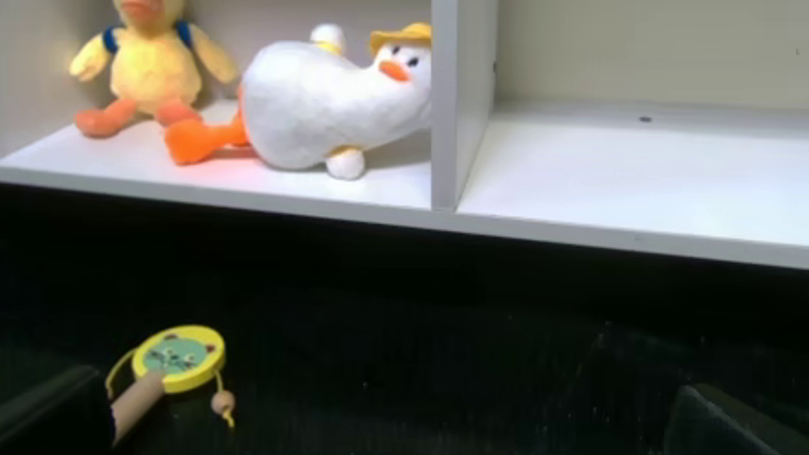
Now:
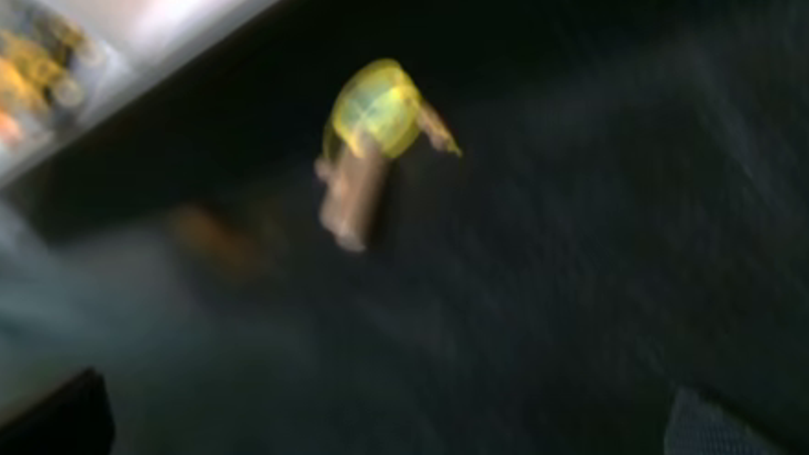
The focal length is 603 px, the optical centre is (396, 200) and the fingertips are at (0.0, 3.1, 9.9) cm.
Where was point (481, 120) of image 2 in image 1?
[265, 411]
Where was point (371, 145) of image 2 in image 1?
[156, 380]
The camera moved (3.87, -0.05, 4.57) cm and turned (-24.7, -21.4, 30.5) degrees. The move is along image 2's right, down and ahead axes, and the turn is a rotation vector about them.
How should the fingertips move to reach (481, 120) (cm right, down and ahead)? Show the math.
Same point in image 1: (265, 411)
Lens distortion: small
With the camera's turn undone = (265, 411) rotated by (24.7, 21.4, -30.5) degrees = (540, 129)
Parallax in x = 540 - 481 = 59 px
Pixels from centre = 540 - 396 = 144 px
Depth = (focal length · move right - pixels from centre · move ahead) / parallax = (603 · 3.87 - 144 · 4.57) / 59 = (2333.61 - 658.08) / 59 = 1675.53 / 59 = 28.4 cm
Right of the camera = (x - centre x) · depth / focal length = (481 - 396) · 28.4 / 603 = 4.0 cm
Down from the camera = (y - centre y) · depth / focal length = (120 - 200) · 28.4 / 603 = -3.8 cm
From the fingertips = (right, down, depth) - fingertips = (4.0, -3.8, 28.4) - (0.0, 3.1, 9.9) = (4.0, -6.9, 18.5) cm
Between the fingers? no
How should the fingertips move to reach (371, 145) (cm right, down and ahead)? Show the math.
Same point in image 1: (156, 380)
Lens distortion: small
With the camera's turn undone = (156, 380) rotated by (24.7, 21.4, -30.5) degrees = (437, 151)
Parallax in x = 437 - 371 = 66 px
Pixels from centre = 437 - 396 = 41 px
Depth = (focal length · move right - pixels from centre · move ahead) / parallax = (603 · 3.87 - 41 · 4.57) / 66 = (2333.61 - 187.37) / 66 = 2146.24 / 66 = 32.5 cm
Right of the camera = (x - centre x) · depth / focal length = (371 - 396) · 32.5 / 603 = -1.3 cm
Down from the camera = (y - centre y) · depth / focal length = (145 - 200) · 32.5 / 603 = -3.0 cm
From the fingertips = (right, down, depth) - fingertips = (-1.3, -3.0, 32.5) - (0.0, 3.1, 9.9) = (-1.3, -6.1, 22.6) cm
Between the fingers? no
